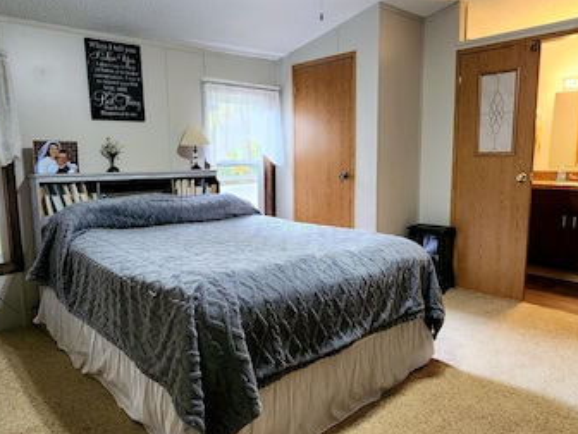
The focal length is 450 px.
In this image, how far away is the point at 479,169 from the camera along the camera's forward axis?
3.79 m

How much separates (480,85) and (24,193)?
3560 mm

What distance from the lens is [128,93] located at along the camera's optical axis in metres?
3.56

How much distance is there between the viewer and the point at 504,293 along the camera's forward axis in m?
3.75

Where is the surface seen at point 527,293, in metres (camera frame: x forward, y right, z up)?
(3.89, 2.02, -0.65)

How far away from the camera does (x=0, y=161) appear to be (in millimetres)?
2943

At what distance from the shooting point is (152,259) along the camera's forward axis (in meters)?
2.06

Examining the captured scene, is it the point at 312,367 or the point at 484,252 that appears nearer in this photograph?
the point at 312,367

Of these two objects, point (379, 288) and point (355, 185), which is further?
point (355, 185)

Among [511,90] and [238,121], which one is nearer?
[511,90]

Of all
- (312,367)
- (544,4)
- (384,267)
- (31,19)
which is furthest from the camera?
(544,4)

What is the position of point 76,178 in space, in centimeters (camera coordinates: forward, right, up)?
(315, -149, 27)

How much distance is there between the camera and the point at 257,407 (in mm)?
1507

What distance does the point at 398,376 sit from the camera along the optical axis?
7.63 ft

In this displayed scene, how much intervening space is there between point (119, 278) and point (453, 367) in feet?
6.05

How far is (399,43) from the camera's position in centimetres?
382

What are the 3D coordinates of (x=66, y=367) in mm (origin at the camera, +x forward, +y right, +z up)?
(2540, -1268, -857)

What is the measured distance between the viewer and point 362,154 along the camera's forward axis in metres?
3.88

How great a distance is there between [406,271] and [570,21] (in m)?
2.32

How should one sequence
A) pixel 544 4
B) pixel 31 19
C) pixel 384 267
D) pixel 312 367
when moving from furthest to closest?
pixel 544 4 > pixel 31 19 > pixel 384 267 > pixel 312 367

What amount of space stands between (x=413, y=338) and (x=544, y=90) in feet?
11.4

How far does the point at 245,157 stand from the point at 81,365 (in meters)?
2.50

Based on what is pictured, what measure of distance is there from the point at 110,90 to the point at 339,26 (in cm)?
197
